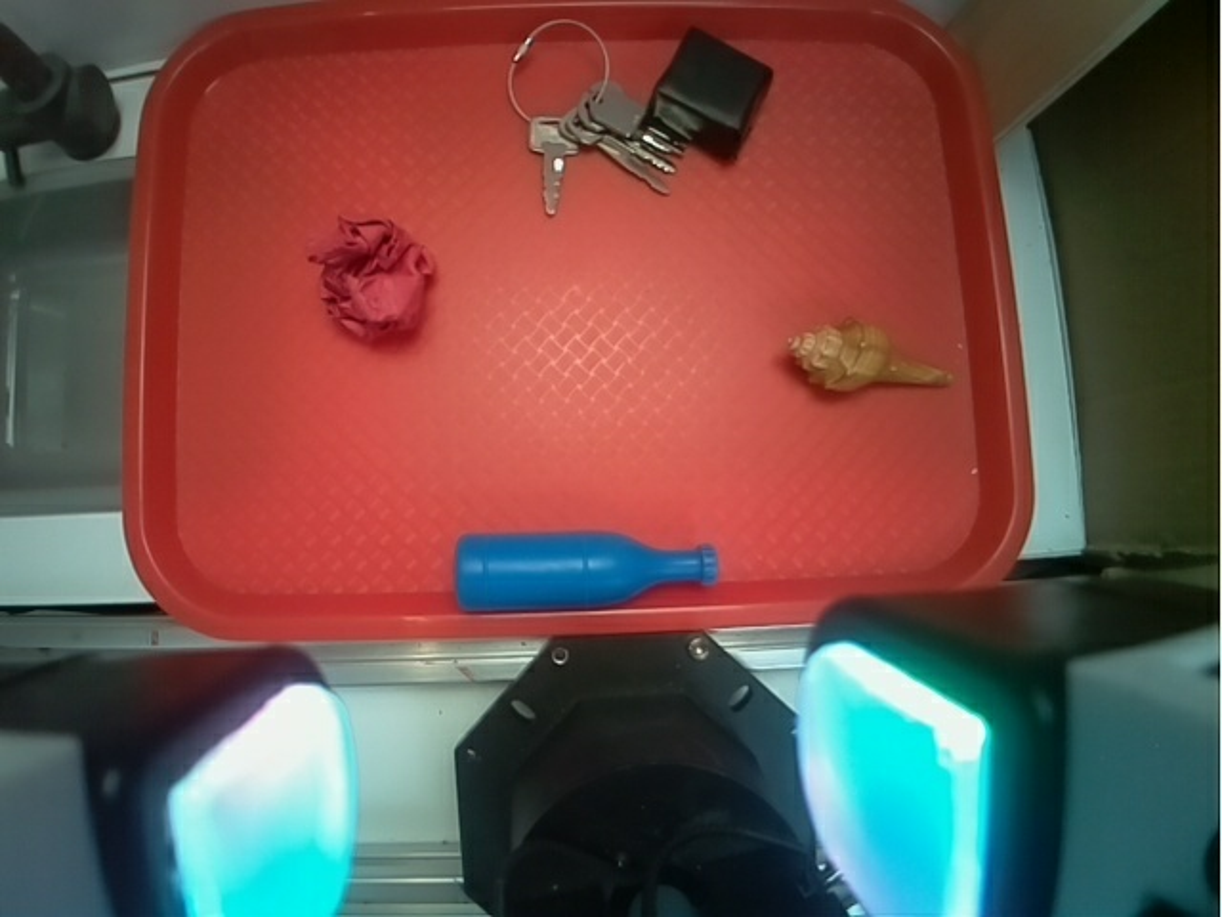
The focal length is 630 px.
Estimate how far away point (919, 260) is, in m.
0.297
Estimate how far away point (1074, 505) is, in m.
0.301
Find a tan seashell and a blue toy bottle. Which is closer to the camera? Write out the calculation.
Tan seashell: pixel (863, 356), depth ≈ 27.8 cm
Blue toy bottle: pixel (577, 570), depth ≈ 25.0 cm
Compare the depths: 25.0 < 27.8
Closer to the camera: blue toy bottle
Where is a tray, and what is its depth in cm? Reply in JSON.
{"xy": [575, 383], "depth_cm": 29.0}
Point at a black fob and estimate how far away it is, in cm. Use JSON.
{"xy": [713, 90], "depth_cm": 28.1}
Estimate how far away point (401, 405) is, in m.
0.288
